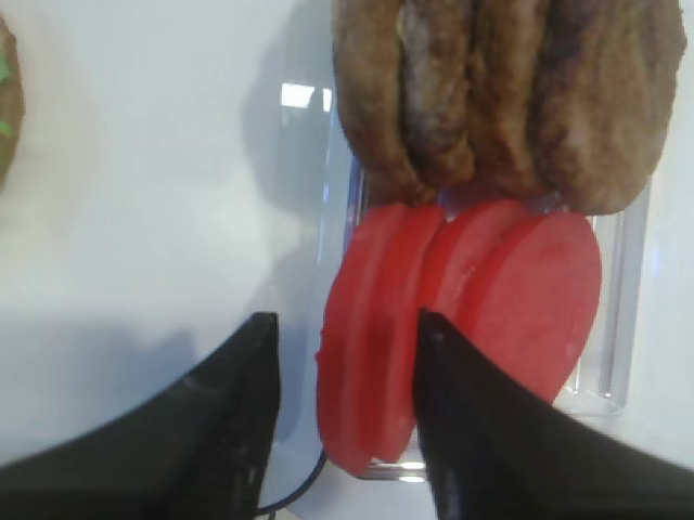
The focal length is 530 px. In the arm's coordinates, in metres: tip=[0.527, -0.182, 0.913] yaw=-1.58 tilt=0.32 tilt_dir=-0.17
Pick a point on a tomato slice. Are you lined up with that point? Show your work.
Tomato slice: at (369, 337)
Spot straight below the gripper: (346, 343)
Error right in the image ≈ 0.006 m
Error up in the image ≈ 0.000 m
Image right, in the arm's axes = (cos(yaw), sin(yaw)) = (cos(-1.58), sin(-1.58)) = (-0.009, -1.000)
Image up, in the arm's axes = (-sin(yaw), cos(yaw)) = (1.000, -0.009)
Move = error right * image right + error up * image up = 0.006 * (-0.009, -1.000) + 0.000 * (1.000, -0.009) = (0.000, -0.006) m
Target = tip + move = (0.527, -0.182) + (0.000, -0.006) = (0.527, -0.188) m
Length of the move = sqrt(0.000^2 + (-0.006)^2) = 0.006 m
Lined up (within 0.02 m)? 0.006 < 0.02, so yes
